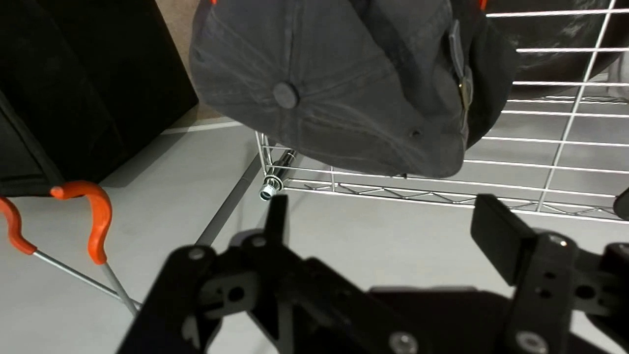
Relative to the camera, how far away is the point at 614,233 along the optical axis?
0.677m

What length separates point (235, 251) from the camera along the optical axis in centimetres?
11.7

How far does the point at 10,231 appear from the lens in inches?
19.66

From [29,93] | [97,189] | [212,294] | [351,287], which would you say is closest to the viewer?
[351,287]

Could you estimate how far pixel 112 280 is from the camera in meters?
0.460

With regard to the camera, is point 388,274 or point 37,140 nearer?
point 388,274

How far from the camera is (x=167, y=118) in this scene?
4.902 feet

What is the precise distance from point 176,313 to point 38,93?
125.7 cm

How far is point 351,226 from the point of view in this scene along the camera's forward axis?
2.852 feet

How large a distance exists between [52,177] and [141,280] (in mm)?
519

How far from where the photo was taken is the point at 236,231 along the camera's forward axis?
96.9 cm

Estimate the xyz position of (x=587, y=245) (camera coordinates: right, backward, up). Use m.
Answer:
(0.505, -0.672, -0.125)

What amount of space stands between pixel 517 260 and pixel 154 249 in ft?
3.382

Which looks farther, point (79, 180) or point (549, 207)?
point (79, 180)

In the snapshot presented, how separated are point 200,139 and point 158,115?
20.9 cm

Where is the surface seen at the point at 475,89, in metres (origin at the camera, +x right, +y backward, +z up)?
(0.140, -0.319, 0.079)

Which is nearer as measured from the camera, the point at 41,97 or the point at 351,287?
the point at 351,287

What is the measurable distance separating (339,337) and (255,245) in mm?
50

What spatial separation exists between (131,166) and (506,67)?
1558 mm

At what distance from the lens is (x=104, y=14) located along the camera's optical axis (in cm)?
123.8

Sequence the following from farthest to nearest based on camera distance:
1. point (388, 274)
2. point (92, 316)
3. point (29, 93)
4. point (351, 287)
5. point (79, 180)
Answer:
point (79, 180)
point (29, 93)
point (92, 316)
point (388, 274)
point (351, 287)

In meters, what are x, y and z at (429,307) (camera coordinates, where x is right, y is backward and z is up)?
(0.029, -0.092, -0.033)

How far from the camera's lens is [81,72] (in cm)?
115.9
